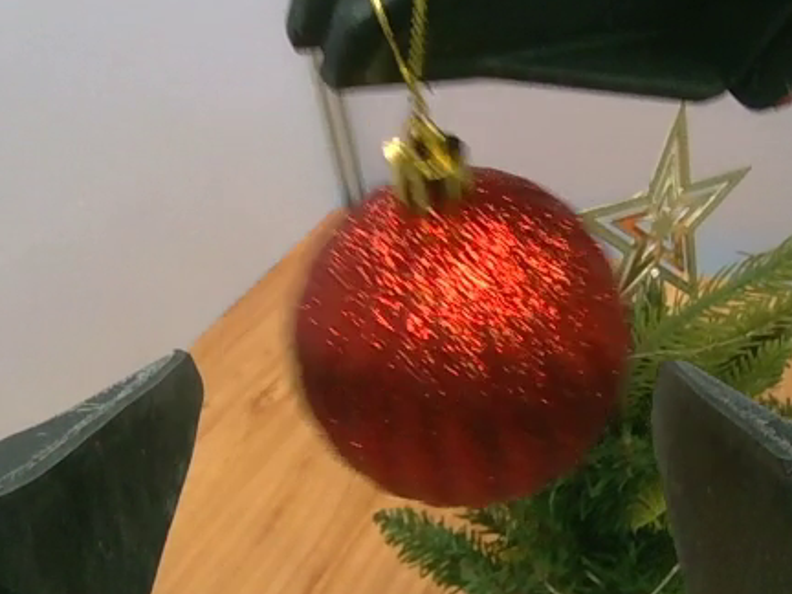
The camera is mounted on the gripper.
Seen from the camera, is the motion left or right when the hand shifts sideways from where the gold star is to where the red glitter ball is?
left
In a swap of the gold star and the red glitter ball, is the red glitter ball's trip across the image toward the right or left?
right
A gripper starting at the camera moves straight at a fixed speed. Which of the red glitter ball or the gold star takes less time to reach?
the red glitter ball
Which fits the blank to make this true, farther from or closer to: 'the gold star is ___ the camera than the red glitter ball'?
farther from
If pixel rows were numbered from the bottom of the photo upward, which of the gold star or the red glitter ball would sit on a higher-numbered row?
the gold star
